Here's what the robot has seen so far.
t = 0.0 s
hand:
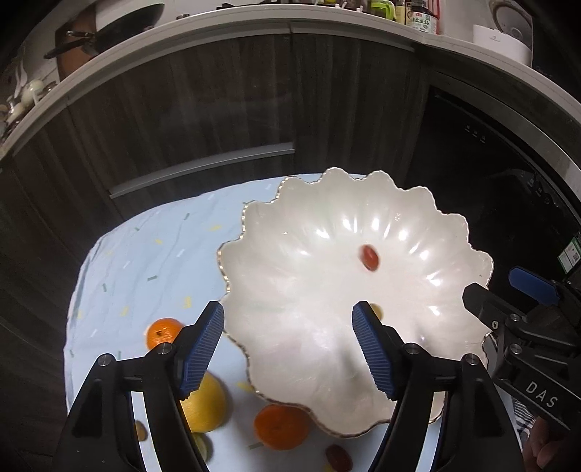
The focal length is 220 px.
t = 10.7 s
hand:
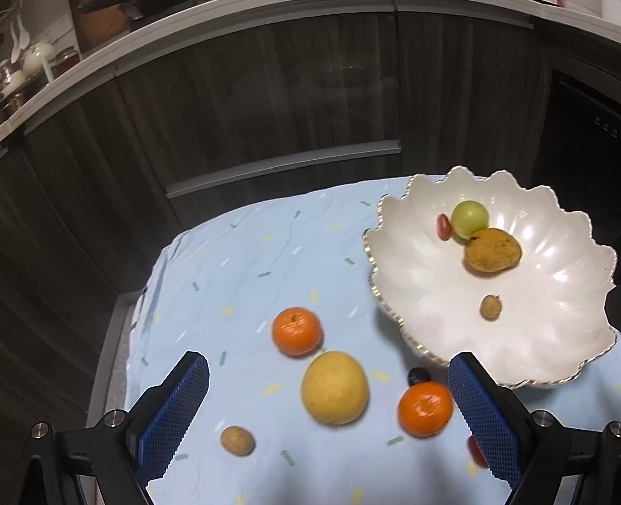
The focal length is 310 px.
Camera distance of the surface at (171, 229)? 80.0 centimetres
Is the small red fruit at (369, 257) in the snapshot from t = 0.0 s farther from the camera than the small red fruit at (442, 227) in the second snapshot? no
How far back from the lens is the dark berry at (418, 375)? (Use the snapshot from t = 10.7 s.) 24.2 centimetres
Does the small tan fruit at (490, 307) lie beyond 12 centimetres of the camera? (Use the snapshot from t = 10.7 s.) yes
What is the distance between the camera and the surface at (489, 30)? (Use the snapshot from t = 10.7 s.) 46.7 centimetres
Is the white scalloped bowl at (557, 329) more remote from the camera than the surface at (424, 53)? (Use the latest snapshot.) no
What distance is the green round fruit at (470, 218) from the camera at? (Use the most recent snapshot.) 31.9 centimetres
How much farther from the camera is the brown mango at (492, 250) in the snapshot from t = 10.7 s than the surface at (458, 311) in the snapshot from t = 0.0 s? 10.2 centimetres
